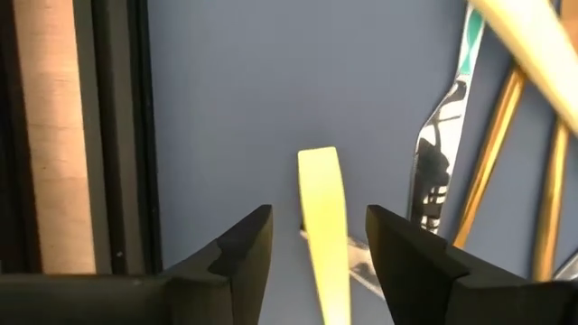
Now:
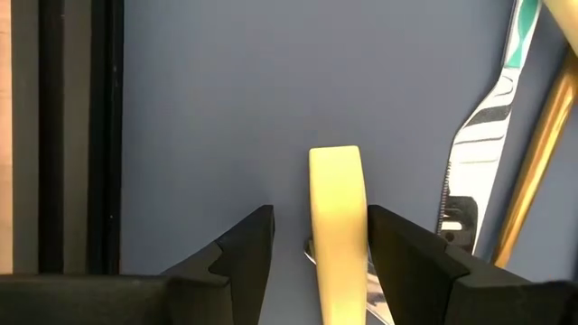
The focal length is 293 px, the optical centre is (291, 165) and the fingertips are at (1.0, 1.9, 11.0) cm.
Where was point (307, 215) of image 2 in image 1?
[298, 205]
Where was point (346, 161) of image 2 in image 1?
[327, 160]
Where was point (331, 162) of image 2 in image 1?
[315, 162]
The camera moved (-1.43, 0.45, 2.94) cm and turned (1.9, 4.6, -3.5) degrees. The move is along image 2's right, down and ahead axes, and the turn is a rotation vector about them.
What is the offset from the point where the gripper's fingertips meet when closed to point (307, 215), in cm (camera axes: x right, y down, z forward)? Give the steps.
In image 1: (298, 205)
Lens distortion: small
Corrected for the turn = (298, 205) rotated by (-1.9, -4.6, 3.5) degrees = (272, 215)
Disparity in x = 272 - 307 = -35 px
Pixels from centre = 272 - 291 = -19 px
Depth = (focal length * move right - pixels from centre * move ahead) / disparity = (293 * (-1.43) - (-19) * 2.94) / (-35) = (-418.99 - (-55.86)) / (-35) = -363.13 / (-35) = 10.4 cm
Right of the camera = (x - centre x) * depth / focal length = (307 - 291) * 10.4 / 293 = 0.6 cm
Down from the camera = (y - centre y) * depth / focal length = (215 - 165) * 10.4 / 293 = 1.8 cm
Offset = (right, down, depth) - fingertips = (0.6, 1.8, 10.4) - (1.0, 1.9, 11.0) = (-0.4, -0.1, -0.6) cm
Between the fingers? yes
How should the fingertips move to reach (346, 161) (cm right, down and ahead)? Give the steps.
In image 1: (327, 160)
Lens distortion: small
Corrected for the turn = (327, 160) rotated by (-1.9, -4.6, 3.5) degrees = (303, 171)
Disparity in x = 303 - 346 = -43 px
Pixels from centre = 303 - 291 = 12 px
Depth = (focal length * move right - pixels from centre * move ahead) / disparity = (293 * (-1.43) - 12 * 2.94) / (-43) = (-418.99 - 35.28) / (-43) = -454.27 / (-43) = 10.6 cm
Right of the camera = (x - centre x) * depth / focal length = (346 - 291) * 10.6 / 293 = 2.0 cm
Down from the camera = (y - centre y) * depth / focal length = (161 - 165) * 10.6 / 293 = -0.1 cm
Offset = (right, down, depth) - fingertips = (2.0, -0.1, 10.6) - (1.0, 1.9, 11.0) = (1.0, -2.0, -0.4) cm
Between the fingers? no
